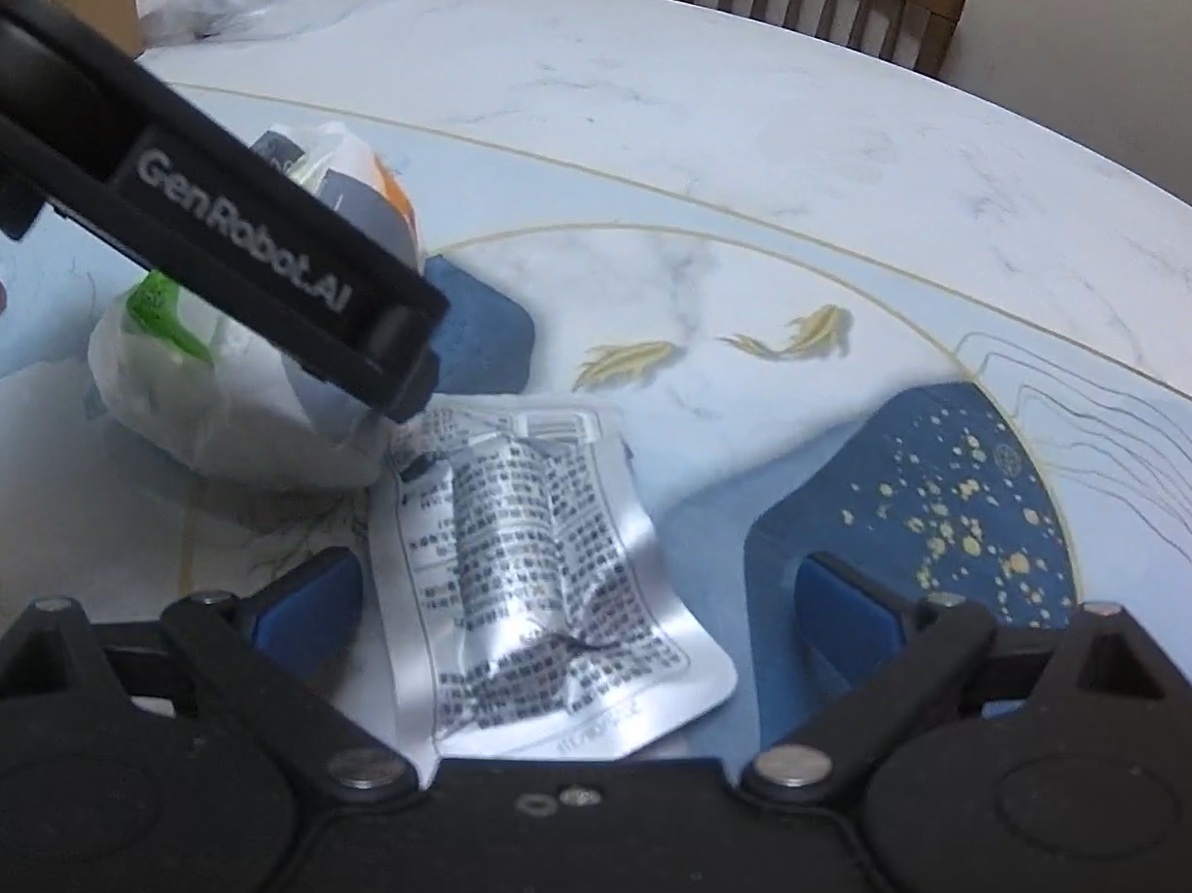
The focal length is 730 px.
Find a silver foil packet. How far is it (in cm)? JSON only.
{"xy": [536, 626], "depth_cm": 13.8}
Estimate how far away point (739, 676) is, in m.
0.149
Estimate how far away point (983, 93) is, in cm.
95.8
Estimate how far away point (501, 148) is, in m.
0.307
